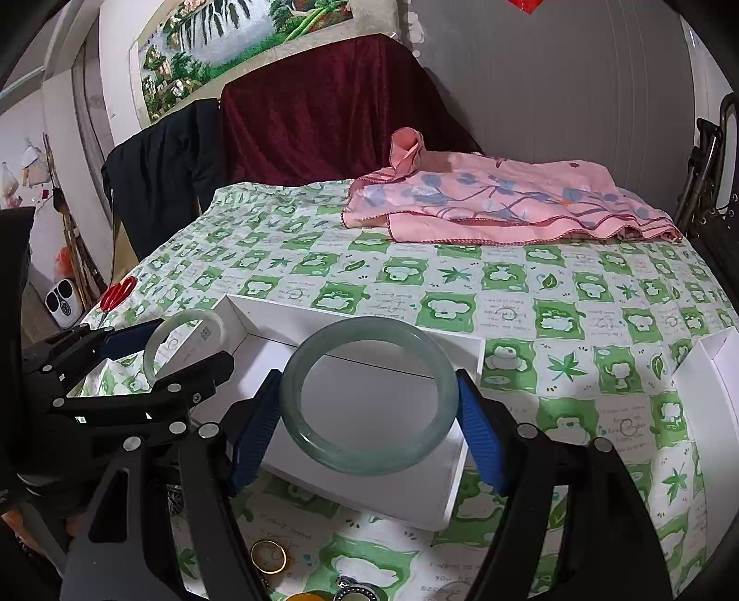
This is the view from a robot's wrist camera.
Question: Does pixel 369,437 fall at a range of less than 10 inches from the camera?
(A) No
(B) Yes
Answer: (B) Yes

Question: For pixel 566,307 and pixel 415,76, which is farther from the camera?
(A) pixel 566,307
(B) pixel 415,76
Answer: (B) pixel 415,76

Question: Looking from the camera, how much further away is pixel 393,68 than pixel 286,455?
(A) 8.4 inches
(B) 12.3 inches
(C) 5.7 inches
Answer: (A) 8.4 inches

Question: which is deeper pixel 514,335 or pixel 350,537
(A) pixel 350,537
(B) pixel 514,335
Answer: (B) pixel 514,335

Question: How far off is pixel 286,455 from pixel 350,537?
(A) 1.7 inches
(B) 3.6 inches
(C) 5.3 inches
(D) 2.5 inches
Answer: (D) 2.5 inches

